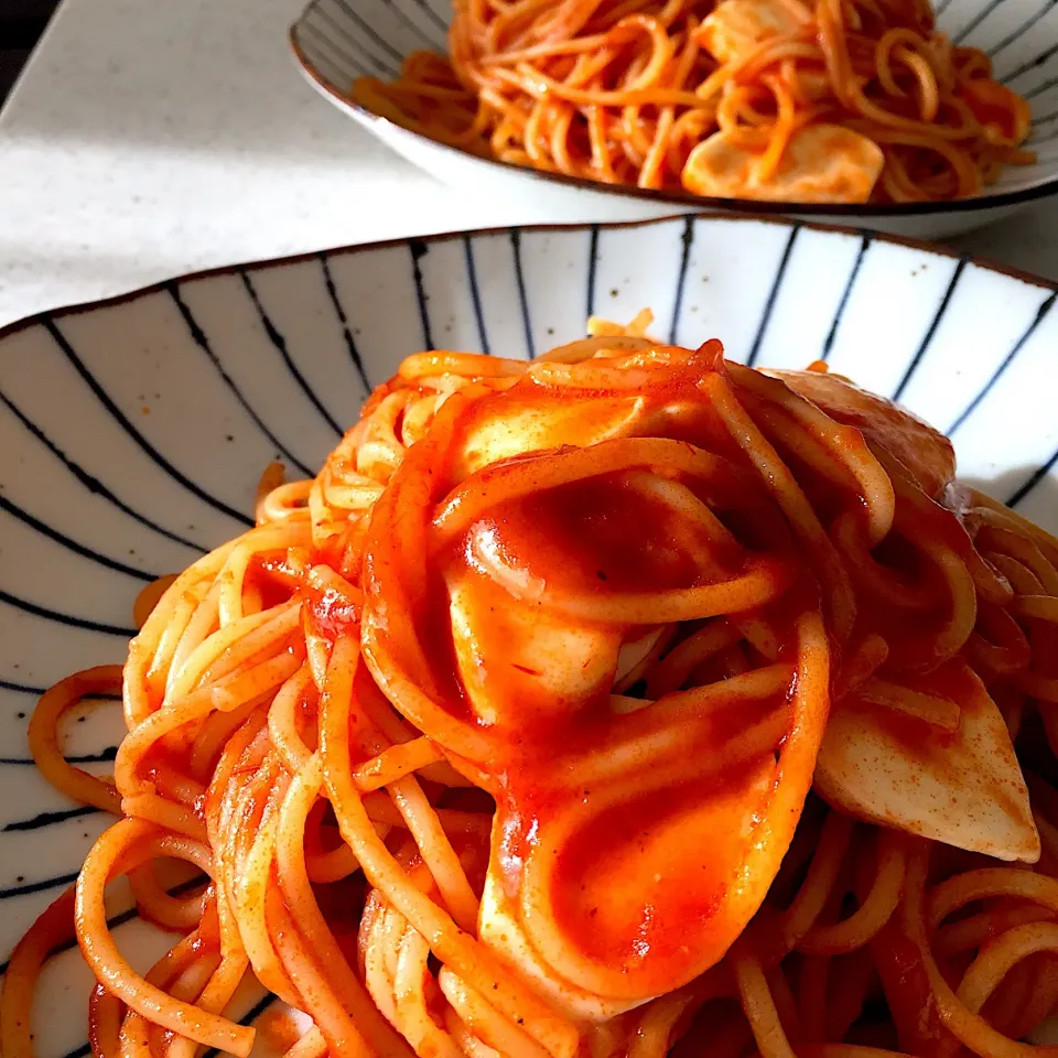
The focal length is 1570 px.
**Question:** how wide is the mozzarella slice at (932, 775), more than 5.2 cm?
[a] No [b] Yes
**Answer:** a

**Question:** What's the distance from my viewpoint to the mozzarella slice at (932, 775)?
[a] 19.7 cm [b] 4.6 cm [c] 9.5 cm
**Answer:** a

